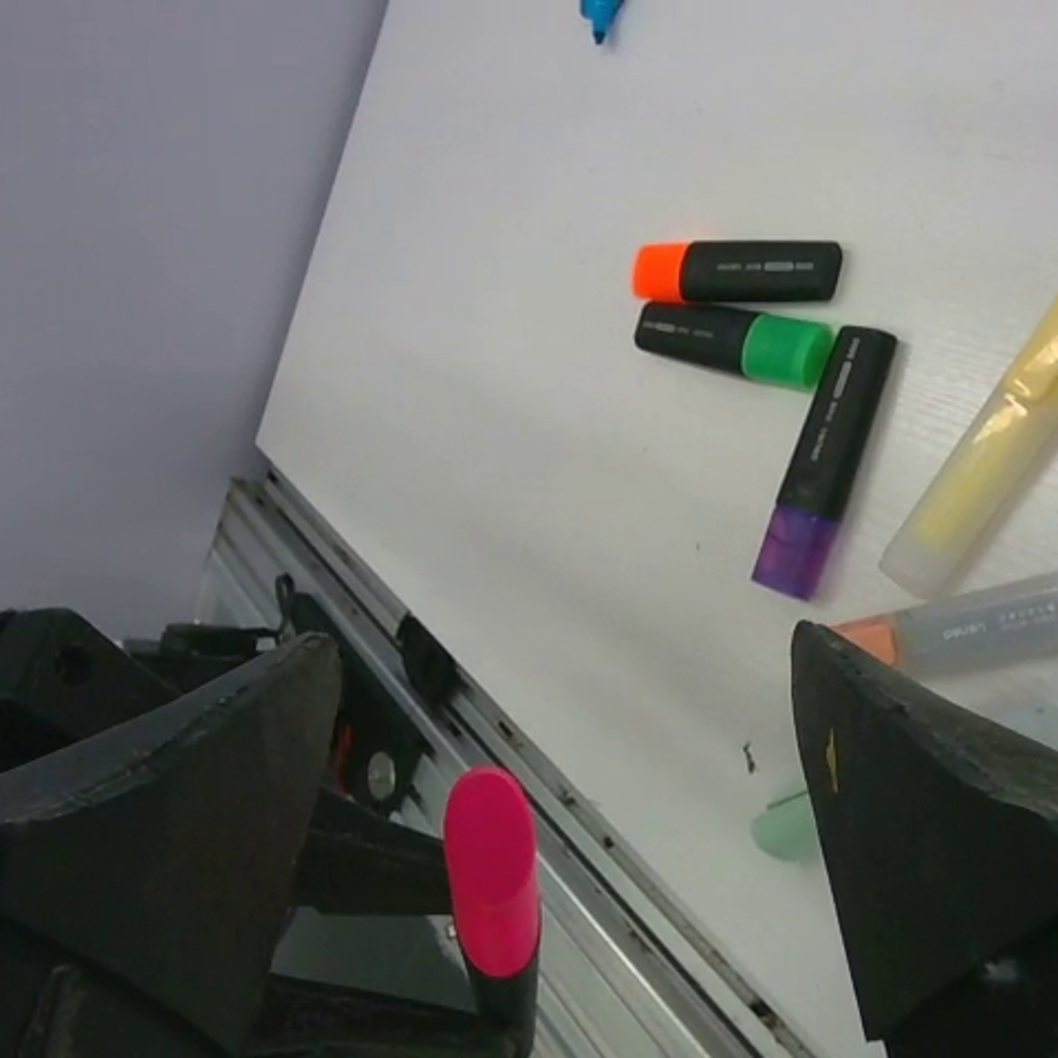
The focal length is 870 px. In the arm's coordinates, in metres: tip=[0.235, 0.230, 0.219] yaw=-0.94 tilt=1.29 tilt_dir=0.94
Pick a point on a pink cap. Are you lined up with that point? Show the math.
Pink cap: pixel (490, 867)
Where the gripper would land if it went straight down: (1020, 705)
Offset right in the image: about -0.022 m
Offset up in the image: about -0.037 m
Image right, in the arm's axes = (cos(yaw), sin(yaw)) = (cos(-0.94), sin(-0.94)) = (0.590, -0.808)
Image up, in the arm's axes = (-sin(yaw), cos(yaw)) = (0.808, 0.590)
Move = offset right * image right + offset up * image up = -0.022 * (0.590, -0.808) + (-0.037) * (0.808, 0.590) = (-0.043, -0.004) m
New position = tip + move = (0.235, 0.230) + (-0.043, -0.004) = (0.192, 0.226) m
Length of the move = sqrt((-0.043)^2 + (-0.004)^2) = 0.043 m
Lined up (within 0.02 m)? 0.043 >= 0.02, so no
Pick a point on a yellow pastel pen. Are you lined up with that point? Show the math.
Yellow pastel pen: pixel (1019, 430)
Where the gripper would land if it went straight down: (1020, 705)
Offset right in the image: about 0.018 m
Offset up in the image: about 0.084 m
Image right, in the arm's axes = (cos(yaw), sin(yaw)) = (cos(-0.94), sin(-0.94)) = (0.590, -0.808)
Image up, in the arm's axes = (-sin(yaw), cos(yaw)) = (0.808, 0.590)
Move = offset right * image right + offset up * image up = 0.018 * (0.590, -0.808) + 0.084 * (0.808, 0.590) = (0.078, 0.035) m
New position = tip + move = (0.235, 0.230) + (0.078, 0.035) = (0.313, 0.265) m
Length of the move = sqrt(0.078^2 + 0.035^2) = 0.085 m
Lined up (within 0.02 m)? 0.085 >= 0.02, so no
